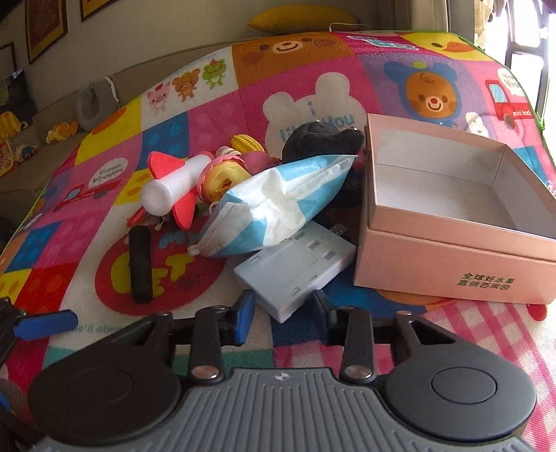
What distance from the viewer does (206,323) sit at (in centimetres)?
8.2

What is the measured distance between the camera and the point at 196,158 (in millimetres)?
247

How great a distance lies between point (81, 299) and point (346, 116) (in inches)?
14.86

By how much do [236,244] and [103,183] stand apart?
1.090ft

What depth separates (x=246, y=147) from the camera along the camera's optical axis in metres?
0.311

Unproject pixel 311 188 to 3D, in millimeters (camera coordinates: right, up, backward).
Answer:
(20, 31, -170)

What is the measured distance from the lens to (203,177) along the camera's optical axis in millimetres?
219

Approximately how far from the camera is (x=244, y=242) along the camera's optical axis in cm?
16.3

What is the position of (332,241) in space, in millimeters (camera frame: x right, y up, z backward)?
(36, -5, -182)

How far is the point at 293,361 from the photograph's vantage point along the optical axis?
13.6 cm

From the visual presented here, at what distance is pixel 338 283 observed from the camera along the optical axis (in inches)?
6.91

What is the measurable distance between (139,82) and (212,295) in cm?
127.6

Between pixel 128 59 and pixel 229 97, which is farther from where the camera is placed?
pixel 128 59

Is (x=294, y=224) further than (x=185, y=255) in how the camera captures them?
No

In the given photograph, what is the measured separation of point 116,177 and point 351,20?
87.9 centimetres

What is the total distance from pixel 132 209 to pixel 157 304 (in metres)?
0.151

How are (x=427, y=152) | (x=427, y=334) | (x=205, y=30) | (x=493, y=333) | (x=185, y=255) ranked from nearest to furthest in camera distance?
(x=427, y=334) < (x=493, y=333) < (x=185, y=255) < (x=427, y=152) < (x=205, y=30)

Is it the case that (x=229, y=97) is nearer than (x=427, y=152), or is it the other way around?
(x=427, y=152)

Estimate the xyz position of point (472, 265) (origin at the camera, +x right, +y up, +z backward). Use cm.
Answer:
(12.5, -2.0, -13.6)

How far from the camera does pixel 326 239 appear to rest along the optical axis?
184 mm

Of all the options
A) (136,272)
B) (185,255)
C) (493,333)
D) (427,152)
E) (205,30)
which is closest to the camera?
(493,333)

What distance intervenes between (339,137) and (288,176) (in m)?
0.065

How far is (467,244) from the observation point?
130mm
